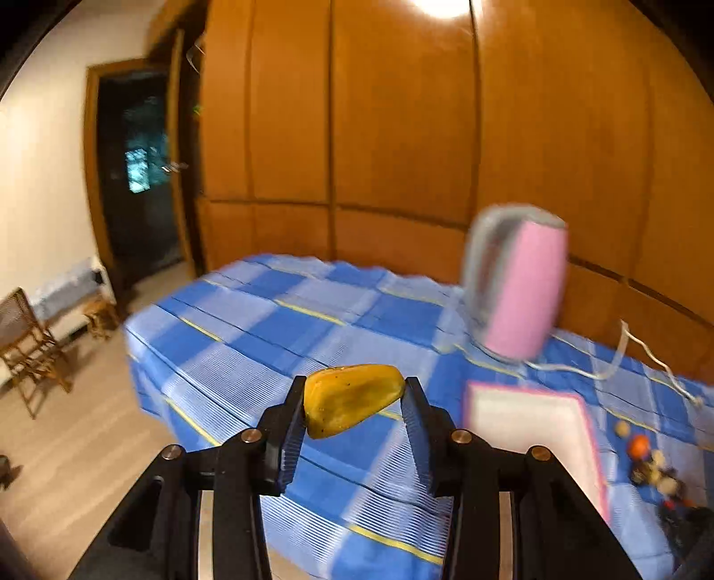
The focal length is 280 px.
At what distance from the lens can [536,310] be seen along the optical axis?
348 millimetres

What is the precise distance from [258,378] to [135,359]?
31.6 centimetres

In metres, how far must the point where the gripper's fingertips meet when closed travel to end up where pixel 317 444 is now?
0.201

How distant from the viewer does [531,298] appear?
341 mm

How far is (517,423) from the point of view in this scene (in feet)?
0.965

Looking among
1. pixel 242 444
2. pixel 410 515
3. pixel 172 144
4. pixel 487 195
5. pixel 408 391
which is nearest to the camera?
pixel 242 444

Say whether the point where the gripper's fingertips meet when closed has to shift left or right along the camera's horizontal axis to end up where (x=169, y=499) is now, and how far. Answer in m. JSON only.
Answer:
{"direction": "left", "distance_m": 0.045}

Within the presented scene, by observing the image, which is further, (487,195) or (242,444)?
(487,195)

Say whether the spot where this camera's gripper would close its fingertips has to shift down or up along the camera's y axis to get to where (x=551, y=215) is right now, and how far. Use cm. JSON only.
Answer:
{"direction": "up", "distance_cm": 17.0}

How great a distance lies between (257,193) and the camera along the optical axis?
85.8cm

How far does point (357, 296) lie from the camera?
0.594 metres

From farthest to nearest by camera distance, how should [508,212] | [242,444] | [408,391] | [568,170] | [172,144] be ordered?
[172,144] > [568,170] > [508,212] > [408,391] > [242,444]

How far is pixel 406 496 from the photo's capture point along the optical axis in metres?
0.227

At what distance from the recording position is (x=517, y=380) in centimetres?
36.2

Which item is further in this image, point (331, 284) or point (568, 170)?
point (331, 284)

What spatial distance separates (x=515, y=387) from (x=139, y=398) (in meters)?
0.772

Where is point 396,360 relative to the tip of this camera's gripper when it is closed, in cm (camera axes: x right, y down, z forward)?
(6.5, 4.3, 29.0)

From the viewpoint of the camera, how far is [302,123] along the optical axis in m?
0.639

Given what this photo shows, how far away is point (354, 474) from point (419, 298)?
405mm

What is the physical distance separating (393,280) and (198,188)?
152.2 cm

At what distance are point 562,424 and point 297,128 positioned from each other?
35.66 inches

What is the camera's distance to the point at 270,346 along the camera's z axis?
45.0 cm

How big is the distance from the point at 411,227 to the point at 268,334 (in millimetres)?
409

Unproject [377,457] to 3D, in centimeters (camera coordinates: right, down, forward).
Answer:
(2.6, 16.3, 27.3)

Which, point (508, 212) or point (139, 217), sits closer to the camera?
point (508, 212)

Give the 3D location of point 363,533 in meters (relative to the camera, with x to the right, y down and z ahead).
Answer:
(0.008, 0.209, 0.195)

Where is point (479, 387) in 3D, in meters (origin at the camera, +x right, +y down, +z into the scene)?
(0.168, 0.102, 0.332)
